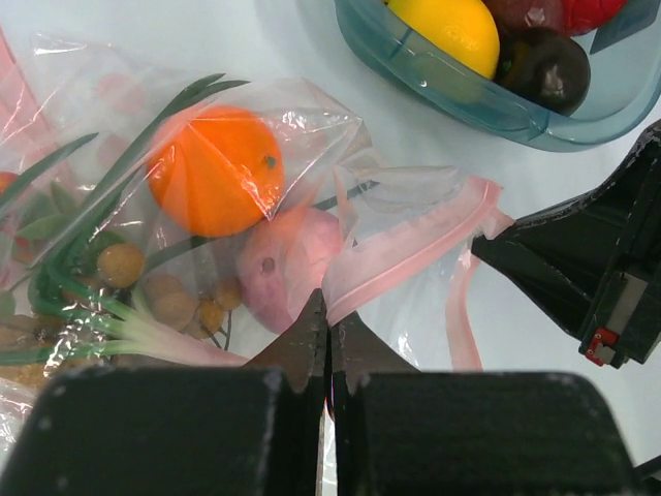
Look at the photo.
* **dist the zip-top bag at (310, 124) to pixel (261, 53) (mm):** 62
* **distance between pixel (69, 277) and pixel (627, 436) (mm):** 435
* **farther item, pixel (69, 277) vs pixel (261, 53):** pixel (261, 53)
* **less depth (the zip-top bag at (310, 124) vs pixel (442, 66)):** pixel (442, 66)
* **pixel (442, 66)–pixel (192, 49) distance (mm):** 164
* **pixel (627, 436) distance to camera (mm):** 334
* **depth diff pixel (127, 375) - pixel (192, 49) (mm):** -235
